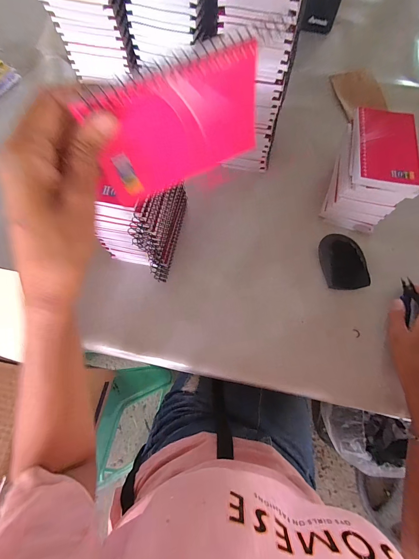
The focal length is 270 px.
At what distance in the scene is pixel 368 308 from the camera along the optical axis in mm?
403

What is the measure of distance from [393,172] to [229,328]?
306 mm

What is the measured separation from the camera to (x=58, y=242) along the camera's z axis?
0.17 meters

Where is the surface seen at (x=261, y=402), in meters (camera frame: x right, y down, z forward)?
(0.103, 0.242, 0.542)

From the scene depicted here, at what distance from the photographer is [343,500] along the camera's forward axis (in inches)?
37.58

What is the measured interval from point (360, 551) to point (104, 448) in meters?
0.52

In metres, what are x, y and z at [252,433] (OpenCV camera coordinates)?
(0.068, 0.242, 0.433)

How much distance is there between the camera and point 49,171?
16.8 centimetres

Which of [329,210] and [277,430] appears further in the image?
[277,430]

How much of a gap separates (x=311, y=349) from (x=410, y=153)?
1.001 feet

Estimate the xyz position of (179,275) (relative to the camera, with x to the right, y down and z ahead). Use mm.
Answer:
(-47, -7, 429)

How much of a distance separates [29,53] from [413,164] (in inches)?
28.84

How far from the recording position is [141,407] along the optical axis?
3.520 feet

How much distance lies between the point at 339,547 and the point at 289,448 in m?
0.27

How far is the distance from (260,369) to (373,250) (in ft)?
0.87

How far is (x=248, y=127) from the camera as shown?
23.3 cm

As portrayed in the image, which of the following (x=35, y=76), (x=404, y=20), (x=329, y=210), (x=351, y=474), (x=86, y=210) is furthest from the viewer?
(x=351, y=474)

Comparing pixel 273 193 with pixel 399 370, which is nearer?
pixel 399 370

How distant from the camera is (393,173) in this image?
0.36 metres

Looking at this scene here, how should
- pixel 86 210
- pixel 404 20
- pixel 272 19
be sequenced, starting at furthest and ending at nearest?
1. pixel 404 20
2. pixel 272 19
3. pixel 86 210

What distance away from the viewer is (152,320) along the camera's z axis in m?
0.41

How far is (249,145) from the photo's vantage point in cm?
24.5

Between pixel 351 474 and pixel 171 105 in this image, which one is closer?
pixel 171 105
